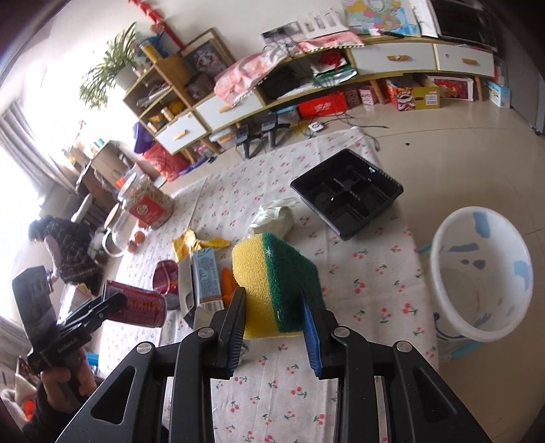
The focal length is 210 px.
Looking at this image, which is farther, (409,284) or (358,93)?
(358,93)

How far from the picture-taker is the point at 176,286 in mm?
325

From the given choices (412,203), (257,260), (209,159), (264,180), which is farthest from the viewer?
(209,159)

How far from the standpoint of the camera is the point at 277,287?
4.22 inches

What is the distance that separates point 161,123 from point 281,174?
4.163 feet

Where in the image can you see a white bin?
[480, 276]

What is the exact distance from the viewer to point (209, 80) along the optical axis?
3.330 ft

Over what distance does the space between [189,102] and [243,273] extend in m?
1.294

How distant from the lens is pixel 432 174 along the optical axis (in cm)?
57.0

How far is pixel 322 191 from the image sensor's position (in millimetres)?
298

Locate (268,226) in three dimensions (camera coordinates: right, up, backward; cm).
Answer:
(-0.8, 1.8, -28.4)

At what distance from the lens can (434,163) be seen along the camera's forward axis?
582 millimetres

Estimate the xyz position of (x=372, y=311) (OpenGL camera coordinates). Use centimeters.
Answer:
(10.9, -7.8, -20.4)

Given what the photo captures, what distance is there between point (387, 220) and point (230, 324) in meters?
0.249

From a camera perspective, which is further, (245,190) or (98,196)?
(98,196)

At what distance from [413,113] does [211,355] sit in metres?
1.221

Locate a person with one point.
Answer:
(68,249)

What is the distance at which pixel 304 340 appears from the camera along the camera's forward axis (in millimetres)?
220

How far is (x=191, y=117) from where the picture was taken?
104.5 centimetres
